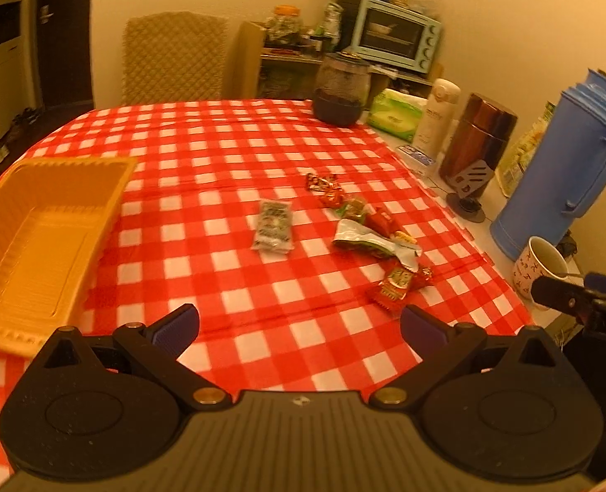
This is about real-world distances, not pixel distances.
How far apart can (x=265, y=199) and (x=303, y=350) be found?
8.15 inches

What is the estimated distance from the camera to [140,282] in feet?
0.968

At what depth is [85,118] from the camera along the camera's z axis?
540mm

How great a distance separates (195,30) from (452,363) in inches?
52.64

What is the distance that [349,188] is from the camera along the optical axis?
49.1 centimetres

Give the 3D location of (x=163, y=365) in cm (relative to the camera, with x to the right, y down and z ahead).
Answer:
(-3.7, 3.2, 7.2)

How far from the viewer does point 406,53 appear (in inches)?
47.94

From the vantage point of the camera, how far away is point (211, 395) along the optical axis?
6.2 cm

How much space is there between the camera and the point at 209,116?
61.8 centimetres

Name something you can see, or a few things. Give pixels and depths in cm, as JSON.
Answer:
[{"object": "grey-green packet", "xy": [273, 226], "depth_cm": 36.5}, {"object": "red packet", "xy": [393, 286], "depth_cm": 32.6}, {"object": "empty orange tray", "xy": [39, 226], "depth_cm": 30.6}]

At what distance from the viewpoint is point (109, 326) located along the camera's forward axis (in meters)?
0.250

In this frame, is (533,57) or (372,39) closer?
(533,57)

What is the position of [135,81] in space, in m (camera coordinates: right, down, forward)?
(-0.677, -0.656, 0.982)

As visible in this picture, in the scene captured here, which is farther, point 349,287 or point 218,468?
point 349,287

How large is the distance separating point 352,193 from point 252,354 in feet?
1.013

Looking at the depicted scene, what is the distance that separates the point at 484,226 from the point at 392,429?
559mm

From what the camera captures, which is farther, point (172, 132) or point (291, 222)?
point (172, 132)

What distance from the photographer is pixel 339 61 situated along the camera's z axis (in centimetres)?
58.8
